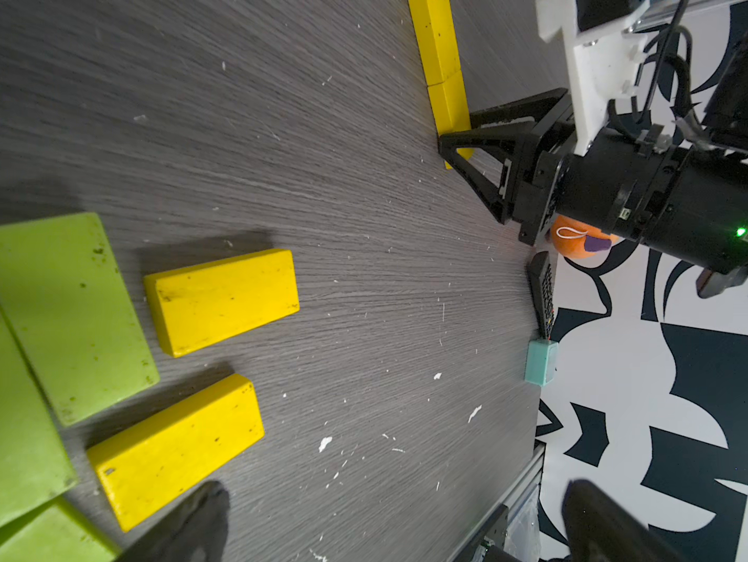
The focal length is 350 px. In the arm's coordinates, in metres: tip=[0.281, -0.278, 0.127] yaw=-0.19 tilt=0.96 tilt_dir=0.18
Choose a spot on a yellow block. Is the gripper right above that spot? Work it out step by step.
Yellow block: pixel (165, 454)
Going straight down, the gripper lands at: (214, 406)
Gap right in the image ≈ -0.020 m
Gap up in the image ≈ -0.012 m
Image right, in the arm's axes = (cos(yaw), sin(yaw)) = (cos(-0.19), sin(-0.19)) = (0.982, -0.189)
Image up, in the arm's axes = (-sin(yaw), cos(yaw)) = (0.189, 0.982)
Move = gap right × image right + gap up × image up = -0.020 × (0.982, -0.189) + (-0.012) × (0.189, 0.982) = (-0.022, -0.008) m
Goal = tip + move = (0.281, -0.278) + (-0.022, -0.008) = (0.259, -0.286) m
Length of the move = √((-0.022)² + (-0.008)²) = 0.023 m
Lined up (within 0.02 m)? 0.023 ≥ 0.02, so no
